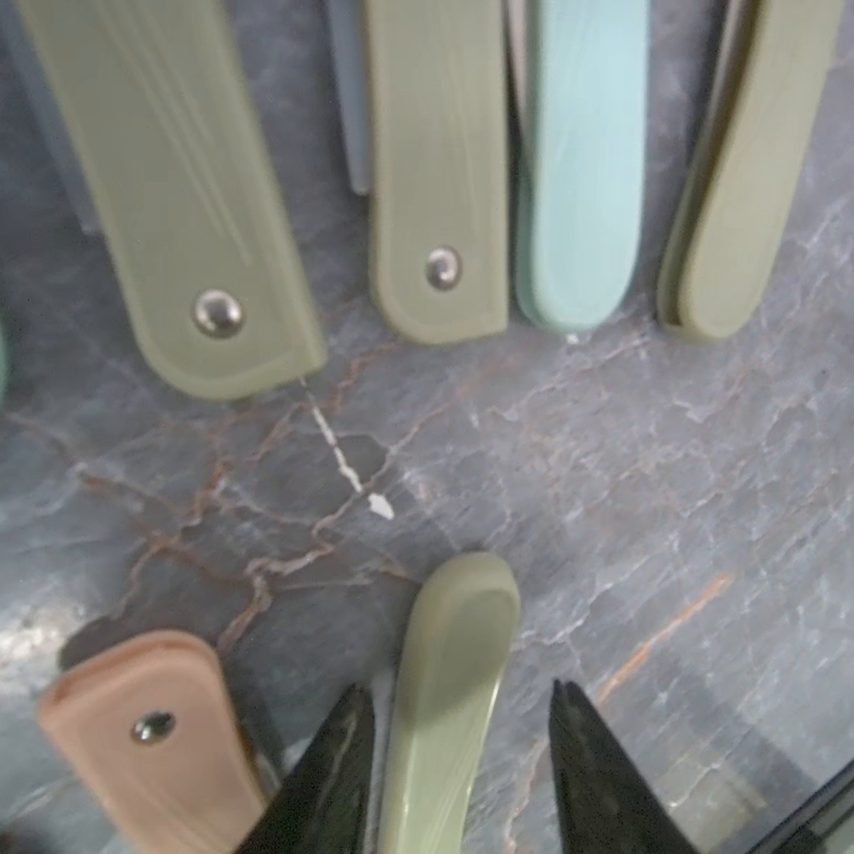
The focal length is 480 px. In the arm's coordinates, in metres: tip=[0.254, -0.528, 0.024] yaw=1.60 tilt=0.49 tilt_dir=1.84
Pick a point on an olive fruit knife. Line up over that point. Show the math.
Olive fruit knife: at (447, 651)
Spot straight below the gripper: (449, 686)
Gap right in the image ~ 0.000 m
Gap up in the image ~ 0.009 m
Image right, in the arm's axes = (cos(yaw), sin(yaw)) = (cos(1.60), sin(1.60)) = (-0.029, 1.000)
Image up, in the arm's axes = (-sin(yaw), cos(yaw)) = (-1.000, -0.029)
Move = gap right * image right + gap up * image up = 0.000 * (-0.029, 1.000) + 0.009 * (-1.000, -0.029) = (-0.009, 0.000) m
Goal = tip + move = (0.254, -0.528) + (-0.009, 0.000) = (0.245, -0.528) m
Length of the move = sqrt((-0.009)**2 + 0.000**2) = 0.009 m
Already lined up (within 0.02 m)? 0.009 < 0.02, so yes
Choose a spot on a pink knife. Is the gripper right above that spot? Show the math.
Pink knife: at (149, 739)
Spot straight below the gripper: (449, 686)
Gap right in the image ~ -0.051 m
Gap up in the image ~ 0.012 m (measured parallel to the ground, though from here the point appears below the landing spot)
Image right, in the arm's axes = (cos(yaw), sin(yaw)) = (cos(1.60), sin(1.60)) = (-0.029, 1.000)
Image up, in the arm's axes = (-sin(yaw), cos(yaw)) = (-1.000, -0.029)
Move = gap right * image right + gap up * image up = -0.051 * (-0.029, 1.000) + 0.012 * (-1.000, -0.029) = (-0.011, -0.051) m
Goal = tip + move = (0.254, -0.528) + (-0.011, -0.051) = (0.243, -0.579) m
Length of the move = sqrt((-0.011)**2 + (-0.051)**2) = 0.052 m
Lined up (within 0.02 m)? 0.052 >= 0.02, so no
